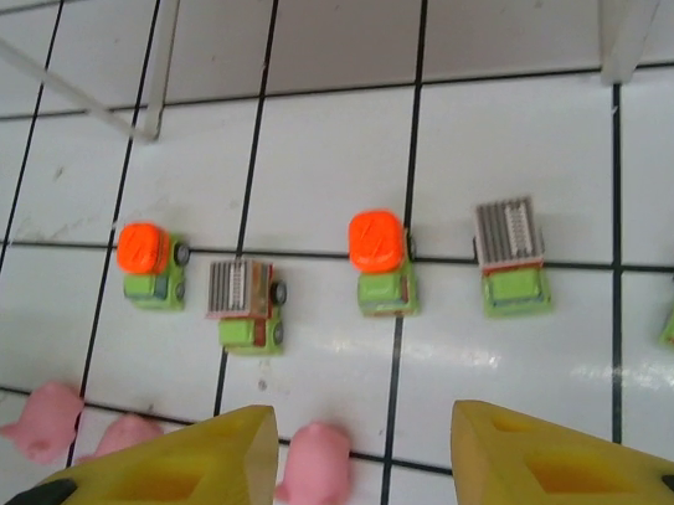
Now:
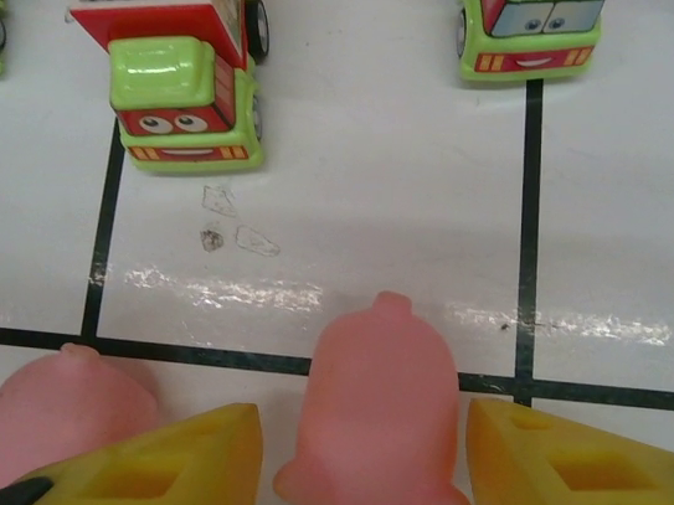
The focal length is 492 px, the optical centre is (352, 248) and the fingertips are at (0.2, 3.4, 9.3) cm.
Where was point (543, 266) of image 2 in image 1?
[398, 406]
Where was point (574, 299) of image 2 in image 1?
[411, 422]
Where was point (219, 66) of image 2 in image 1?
[257, 326]
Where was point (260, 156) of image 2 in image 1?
[279, 350]
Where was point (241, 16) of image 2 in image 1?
[267, 298]
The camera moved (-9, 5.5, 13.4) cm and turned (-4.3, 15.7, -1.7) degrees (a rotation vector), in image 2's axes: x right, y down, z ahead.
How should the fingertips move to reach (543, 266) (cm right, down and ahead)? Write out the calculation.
Same point in image 1: (398, 406)
Lens distortion: small
With the camera's turn undone = (398, 406) rotated by (4.3, -15.7, 1.7) degrees = (258, 367)
Parallax in x = 258 - 543 = -285 px
Pixels from centre = 258 - 352 = -94 px
Depth = (focal length * move right - pixels from centre * move ahead) / parallax = (492 * (-9) - (-94) * 13.4) / (-285) = (-4428 - (-1259.6)) / (-285) = -3168.4 / (-285) = 11.1 cm
Right of the camera = (x - centre x) * depth / focal length = (543 - 352) * 11.1 / 492 = 4.3 cm
Down from the camera = (y - centre y) * depth / focal length = (266 - 248) * 11.1 / 492 = 0.4 cm
Offset = (right, down, depth) - fingertips = (4.3, 0.4, 11.1) - (0.2, 3.4, 9.3) = (4.1, -3.0, 1.8) cm
Between the fingers? no
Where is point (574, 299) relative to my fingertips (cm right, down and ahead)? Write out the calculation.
Same point in image 1: (411, 422)
Lens distortion: small
With the camera's turn undone = (411, 422) rotated by (4.3, -15.7, 1.7) degrees = (271, 382)
Parallax in x = 271 - 574 = -303 px
Pixels from centre = 271 - 352 = -81 px
Depth = (focal length * move right - pixels from centre * move ahead) / parallax = (492 * (-9) - (-81) * 13.4) / (-303) = (-4428 - (-1085.4)) / (-303) = -3342.6 / (-303) = 11.0 cm
Right of the camera = (x - centre x) * depth / focal length = (574 - 352) * 11.0 / 492 = 5.0 cm
Down from the camera = (y - centre y) * depth / focal length = (299 - 248) * 11.0 / 492 = 1.1 cm
Offset = (right, down, depth) - fingertips = (5.0, 1.1, 11.0) - (0.2, 3.4, 9.3) = (4.8, -2.3, 1.7) cm
Between the fingers? no
